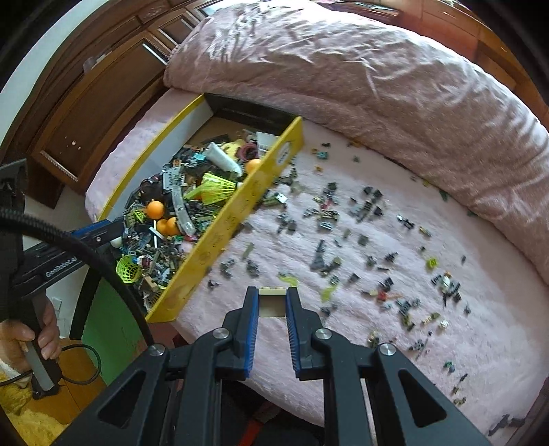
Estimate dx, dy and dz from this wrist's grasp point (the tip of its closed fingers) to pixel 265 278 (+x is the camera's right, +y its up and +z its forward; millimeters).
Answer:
(-13, -41, 230)

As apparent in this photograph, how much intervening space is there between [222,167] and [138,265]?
0.256 meters

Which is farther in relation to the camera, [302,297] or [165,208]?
[165,208]

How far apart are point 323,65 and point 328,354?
548mm

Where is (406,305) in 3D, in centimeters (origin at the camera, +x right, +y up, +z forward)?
(22.9, -12.2, 29.1)

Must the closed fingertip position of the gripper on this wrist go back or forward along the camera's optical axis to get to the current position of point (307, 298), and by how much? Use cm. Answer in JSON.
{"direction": "forward", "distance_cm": 20.5}

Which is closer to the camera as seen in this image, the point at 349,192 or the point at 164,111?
the point at 349,192

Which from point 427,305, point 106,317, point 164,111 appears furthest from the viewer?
point 106,317

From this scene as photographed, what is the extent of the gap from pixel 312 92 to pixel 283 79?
8.6 centimetres

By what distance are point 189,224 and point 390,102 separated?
1.535 ft

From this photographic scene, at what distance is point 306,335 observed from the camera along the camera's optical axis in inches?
2.91

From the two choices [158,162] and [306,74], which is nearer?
[306,74]

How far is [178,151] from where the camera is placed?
511 millimetres

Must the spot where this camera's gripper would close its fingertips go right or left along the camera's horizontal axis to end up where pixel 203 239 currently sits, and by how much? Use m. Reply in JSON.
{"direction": "left", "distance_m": 0.110}

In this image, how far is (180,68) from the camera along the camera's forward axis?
530mm

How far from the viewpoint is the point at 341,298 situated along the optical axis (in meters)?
0.322

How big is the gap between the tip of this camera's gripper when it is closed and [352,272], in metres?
0.245

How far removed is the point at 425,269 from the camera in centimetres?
30.2

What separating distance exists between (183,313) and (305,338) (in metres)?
0.373

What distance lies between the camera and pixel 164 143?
462 mm

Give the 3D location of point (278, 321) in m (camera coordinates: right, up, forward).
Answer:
(0.011, -0.147, 0.332)

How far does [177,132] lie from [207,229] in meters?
0.341

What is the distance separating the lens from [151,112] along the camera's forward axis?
2.107ft

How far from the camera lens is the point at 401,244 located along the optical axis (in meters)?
0.328

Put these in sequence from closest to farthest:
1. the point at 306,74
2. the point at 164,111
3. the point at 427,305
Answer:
the point at 427,305 < the point at 306,74 < the point at 164,111

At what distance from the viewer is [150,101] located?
65.3 cm

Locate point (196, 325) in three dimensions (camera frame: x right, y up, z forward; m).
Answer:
(-0.145, -0.175, 0.357)
